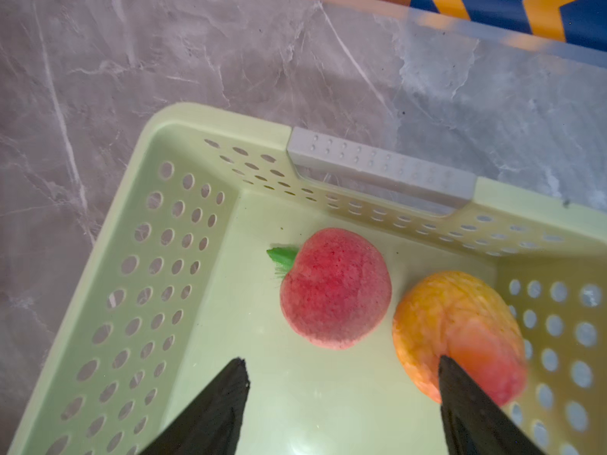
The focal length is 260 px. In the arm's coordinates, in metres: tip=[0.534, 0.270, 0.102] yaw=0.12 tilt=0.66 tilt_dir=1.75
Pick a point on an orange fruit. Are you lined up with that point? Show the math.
Orange fruit: at (451, 320)
Going straight down, the gripper lands at: (346, 350)
Error right in the image ≈ 0.048 m
Error up in the image ≈ 0.015 m
Image right, in the arm's axes = (cos(yaw), sin(yaw)) = (cos(0.12), sin(0.12)) = (0.993, 0.120)
Image up, in the arm's axes = (-sin(yaw), cos(yaw)) = (-0.120, 0.993)
Move = error right × image right + error up × image up = 0.048 × (0.993, 0.120) + 0.015 × (-0.120, 0.993) = (0.046, 0.021) m
Target = tip + move = (0.534, 0.270) + (0.046, 0.021) = (0.580, 0.291) m
Distance to move = √(0.046² + 0.021²) = 0.051 m
Lined up (within 0.02 m)? 0.051 ≥ 0.02, so no
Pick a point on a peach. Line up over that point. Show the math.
Peach: at (336, 287)
Going straight down, the gripper lands at: (346, 350)
Error right in the image ≈ -0.005 m
Error up in the image ≈ 0.028 m
Image right, in the arm's axes = (cos(yaw), sin(yaw)) = (cos(0.12), sin(0.12)) = (0.993, 0.120)
Image up, in the arm's axes = (-sin(yaw), cos(yaw)) = (-0.120, 0.993)
Move = error right × image right + error up × image up = -0.005 × (0.993, 0.120) + 0.028 × (-0.120, 0.993) = (-0.008, 0.027) m
Target = tip + move = (0.534, 0.270) + (-0.008, 0.027) = (0.526, 0.297) m
Distance to move = √((-0.008)² + 0.027²) = 0.028 m
Lined up before the move (within 0.02 m)? 0.028 ≥ 0.02, so no
